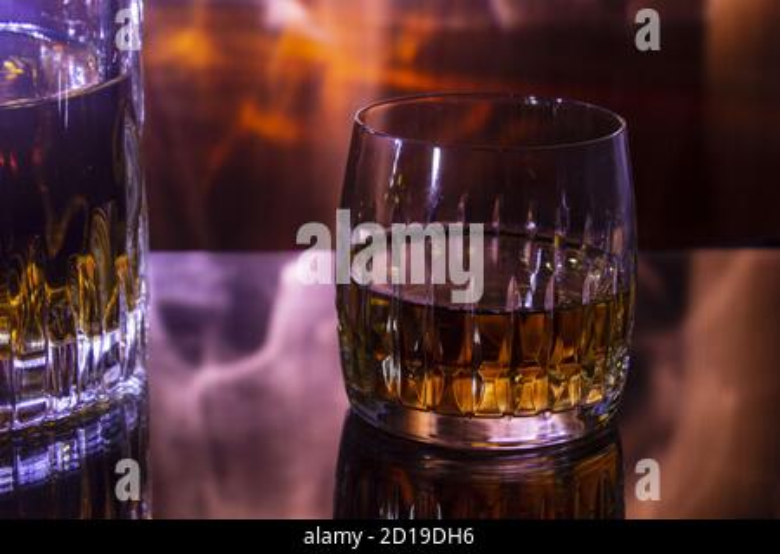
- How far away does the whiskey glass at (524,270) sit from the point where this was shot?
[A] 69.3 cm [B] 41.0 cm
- A
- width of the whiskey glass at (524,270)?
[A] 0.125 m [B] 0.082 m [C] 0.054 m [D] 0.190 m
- B
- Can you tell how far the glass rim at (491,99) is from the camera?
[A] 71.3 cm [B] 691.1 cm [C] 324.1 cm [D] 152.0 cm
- A
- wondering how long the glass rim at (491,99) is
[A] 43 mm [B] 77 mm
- B
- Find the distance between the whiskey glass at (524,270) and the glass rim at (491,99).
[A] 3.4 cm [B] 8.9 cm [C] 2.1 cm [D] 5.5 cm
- D
